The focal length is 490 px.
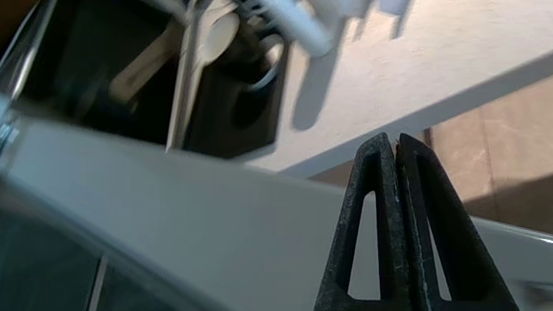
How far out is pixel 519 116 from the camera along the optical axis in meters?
1.423

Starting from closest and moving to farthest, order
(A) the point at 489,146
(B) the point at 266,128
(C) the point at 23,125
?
1. (C) the point at 23,125
2. (B) the point at 266,128
3. (A) the point at 489,146

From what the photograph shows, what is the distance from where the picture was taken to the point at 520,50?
522 millimetres

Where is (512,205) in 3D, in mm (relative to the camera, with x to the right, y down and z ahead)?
(667, 140, 1331)

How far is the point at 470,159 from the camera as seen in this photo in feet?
4.882

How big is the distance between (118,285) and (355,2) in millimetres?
516

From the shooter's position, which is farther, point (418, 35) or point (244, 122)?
point (244, 122)

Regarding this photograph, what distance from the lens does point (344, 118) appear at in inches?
27.30

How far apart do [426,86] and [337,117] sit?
14.7cm

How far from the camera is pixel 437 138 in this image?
160.7 cm

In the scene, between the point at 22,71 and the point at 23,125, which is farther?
the point at 22,71

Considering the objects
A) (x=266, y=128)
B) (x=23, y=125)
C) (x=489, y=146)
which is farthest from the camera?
(x=489, y=146)

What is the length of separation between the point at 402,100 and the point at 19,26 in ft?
2.235

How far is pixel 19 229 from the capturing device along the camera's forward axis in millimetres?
619

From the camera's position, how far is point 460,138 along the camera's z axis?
60.98 inches

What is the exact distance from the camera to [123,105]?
3.135 ft

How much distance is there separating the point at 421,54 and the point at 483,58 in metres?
0.095

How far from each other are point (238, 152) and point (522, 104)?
39.68 inches

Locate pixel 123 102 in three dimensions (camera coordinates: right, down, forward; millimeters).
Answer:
(-273, -95, 958)

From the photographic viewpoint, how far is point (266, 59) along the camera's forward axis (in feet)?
2.812

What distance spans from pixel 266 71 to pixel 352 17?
0.570 ft

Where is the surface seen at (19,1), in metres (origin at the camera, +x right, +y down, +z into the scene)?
(-0.410, -0.248, 0.882)

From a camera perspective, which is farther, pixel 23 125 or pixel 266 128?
pixel 266 128
